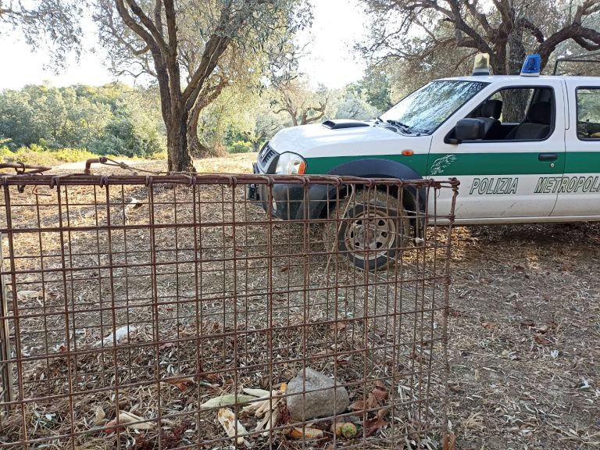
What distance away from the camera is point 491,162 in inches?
191

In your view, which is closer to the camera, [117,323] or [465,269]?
[117,323]

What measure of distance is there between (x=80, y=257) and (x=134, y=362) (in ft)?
8.98

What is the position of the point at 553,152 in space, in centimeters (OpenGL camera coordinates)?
(267, 76, -501)

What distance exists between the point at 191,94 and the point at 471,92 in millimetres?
6533

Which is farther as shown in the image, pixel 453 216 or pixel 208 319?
pixel 208 319

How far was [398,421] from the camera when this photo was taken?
2463 mm

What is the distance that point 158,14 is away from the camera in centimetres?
1052

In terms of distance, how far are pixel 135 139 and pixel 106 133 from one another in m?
2.83

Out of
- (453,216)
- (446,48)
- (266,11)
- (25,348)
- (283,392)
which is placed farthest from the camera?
(446,48)

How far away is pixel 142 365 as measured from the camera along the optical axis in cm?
295

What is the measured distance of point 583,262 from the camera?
5.54 metres

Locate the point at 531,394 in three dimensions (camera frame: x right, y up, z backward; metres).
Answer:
(1.41, -1.03, -2.89)

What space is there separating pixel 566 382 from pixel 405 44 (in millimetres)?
10390

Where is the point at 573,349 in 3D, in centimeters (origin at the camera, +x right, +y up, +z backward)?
(200, -91, -348)

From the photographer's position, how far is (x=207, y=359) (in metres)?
2.93

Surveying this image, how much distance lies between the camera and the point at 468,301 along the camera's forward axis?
430 cm

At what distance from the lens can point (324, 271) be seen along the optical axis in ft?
16.2

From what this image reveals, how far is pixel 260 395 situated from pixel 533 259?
13.6 ft

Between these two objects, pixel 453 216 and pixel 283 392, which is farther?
pixel 283 392

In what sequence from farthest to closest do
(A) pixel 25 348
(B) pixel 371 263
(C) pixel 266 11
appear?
1. (C) pixel 266 11
2. (B) pixel 371 263
3. (A) pixel 25 348

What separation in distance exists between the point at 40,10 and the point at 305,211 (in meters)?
9.85

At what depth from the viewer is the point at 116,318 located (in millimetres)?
3684
